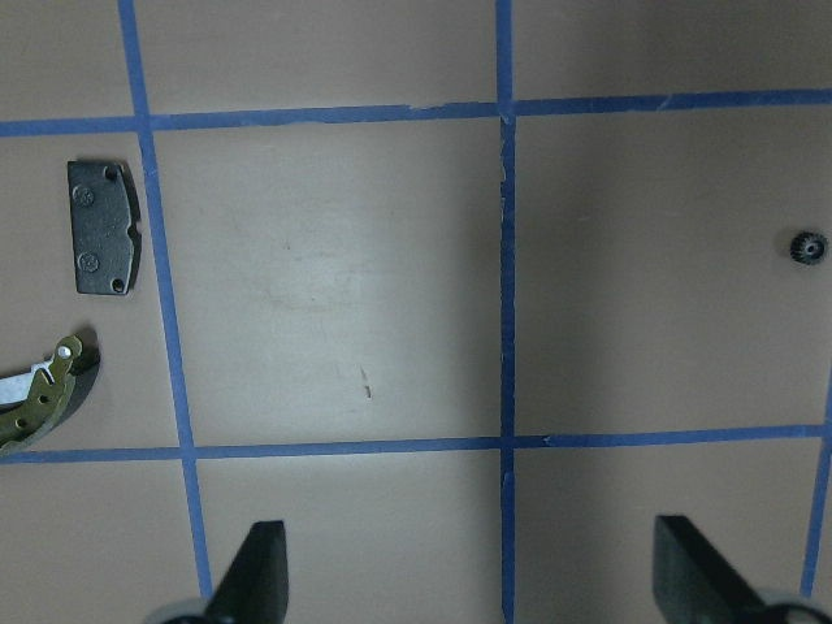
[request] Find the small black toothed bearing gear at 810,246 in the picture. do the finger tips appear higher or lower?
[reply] Lower
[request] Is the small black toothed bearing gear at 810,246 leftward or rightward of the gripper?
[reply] Right
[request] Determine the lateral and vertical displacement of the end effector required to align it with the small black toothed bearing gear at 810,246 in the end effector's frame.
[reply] Right 25.4 centimeters, then up 7.5 centimeters
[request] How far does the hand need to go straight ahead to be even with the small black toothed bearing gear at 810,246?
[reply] 26.5 centimeters
